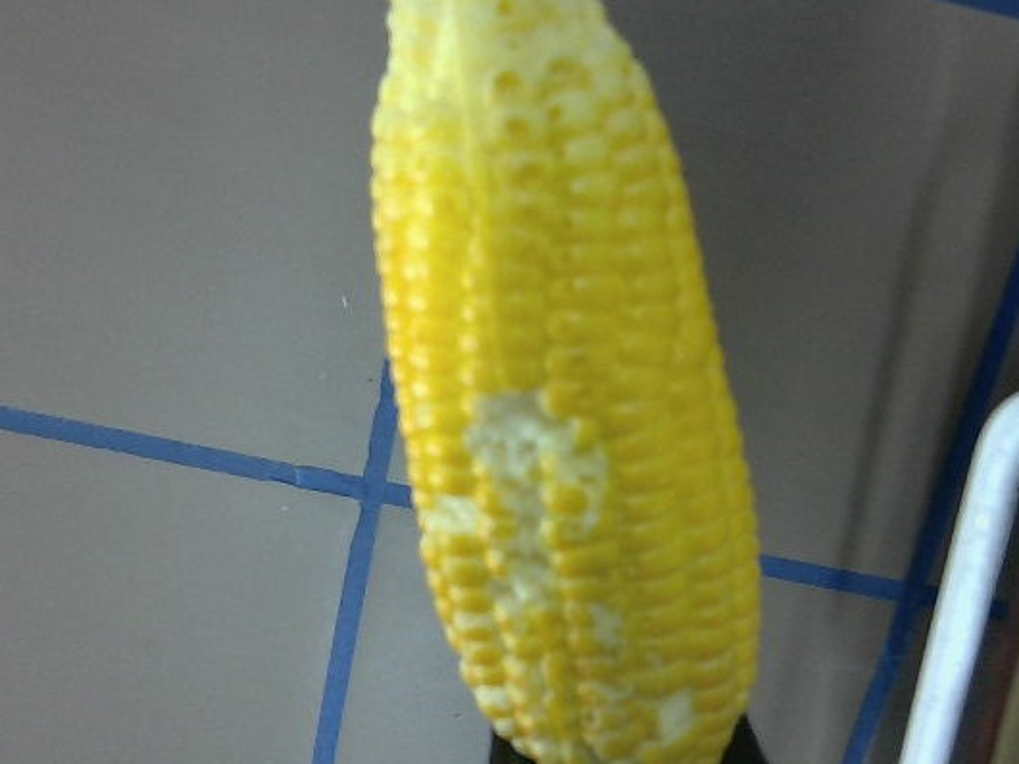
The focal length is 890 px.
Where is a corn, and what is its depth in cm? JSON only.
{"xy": [570, 430], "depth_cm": 11.4}
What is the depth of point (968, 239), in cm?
38.1
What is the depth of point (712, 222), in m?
0.378
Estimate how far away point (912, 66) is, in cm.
36.4
